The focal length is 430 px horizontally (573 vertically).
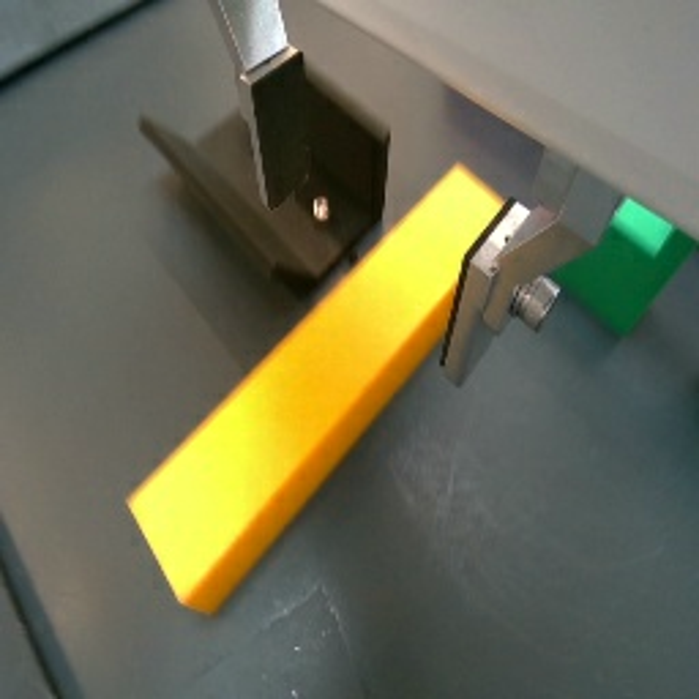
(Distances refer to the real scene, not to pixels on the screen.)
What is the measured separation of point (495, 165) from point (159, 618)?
0.902 feet

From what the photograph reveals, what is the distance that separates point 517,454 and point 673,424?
0.270 ft

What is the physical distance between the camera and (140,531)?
0.629ft

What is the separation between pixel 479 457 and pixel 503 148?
17.2 cm

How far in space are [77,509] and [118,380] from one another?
51 millimetres

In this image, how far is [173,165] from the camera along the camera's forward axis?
235mm

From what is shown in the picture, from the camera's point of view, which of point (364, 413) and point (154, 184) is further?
point (154, 184)

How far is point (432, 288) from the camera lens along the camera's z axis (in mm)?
199

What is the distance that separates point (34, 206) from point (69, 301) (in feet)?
0.23

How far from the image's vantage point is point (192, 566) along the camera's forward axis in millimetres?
151

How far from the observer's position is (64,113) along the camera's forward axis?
30.5cm

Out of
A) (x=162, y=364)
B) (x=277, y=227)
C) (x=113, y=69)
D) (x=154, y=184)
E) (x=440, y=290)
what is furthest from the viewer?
(x=113, y=69)

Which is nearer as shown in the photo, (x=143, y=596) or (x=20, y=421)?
(x=143, y=596)

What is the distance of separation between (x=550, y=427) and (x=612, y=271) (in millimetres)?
69

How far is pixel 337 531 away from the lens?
0.631ft

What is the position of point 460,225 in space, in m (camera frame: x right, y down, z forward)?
(0.060, -0.047, 0.214)

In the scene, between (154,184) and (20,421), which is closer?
(20,421)

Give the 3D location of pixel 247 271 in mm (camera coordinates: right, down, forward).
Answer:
(-55, -34, 249)

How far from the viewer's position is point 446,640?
175 mm

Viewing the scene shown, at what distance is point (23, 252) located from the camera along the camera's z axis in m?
0.26

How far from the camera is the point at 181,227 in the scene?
0.26 meters

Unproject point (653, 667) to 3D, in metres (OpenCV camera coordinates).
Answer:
(0.126, 0.097, 0.171)

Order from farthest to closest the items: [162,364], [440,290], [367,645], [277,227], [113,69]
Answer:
[113,69], [277,227], [162,364], [440,290], [367,645]
